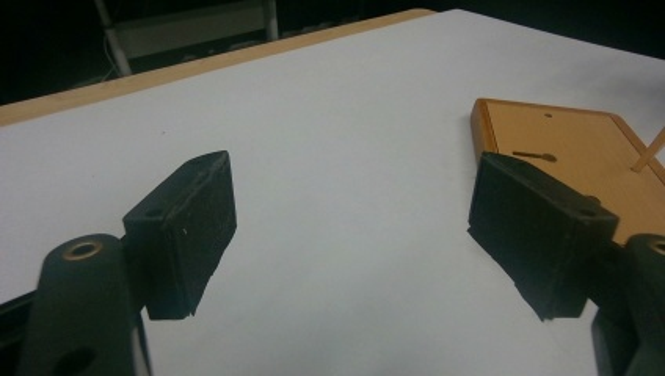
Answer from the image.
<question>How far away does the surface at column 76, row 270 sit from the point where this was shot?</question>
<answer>That's 61 millimeters.</answer>
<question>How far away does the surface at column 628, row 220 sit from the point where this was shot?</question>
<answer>That's 203 millimeters.</answer>
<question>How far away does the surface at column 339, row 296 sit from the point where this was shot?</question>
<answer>That's 180 millimeters.</answer>
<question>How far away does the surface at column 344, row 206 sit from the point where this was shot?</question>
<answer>That's 233 millimeters.</answer>
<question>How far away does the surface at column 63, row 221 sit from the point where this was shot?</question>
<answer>That's 216 millimeters.</answer>
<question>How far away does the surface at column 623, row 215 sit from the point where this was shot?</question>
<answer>That's 206 millimeters.</answer>
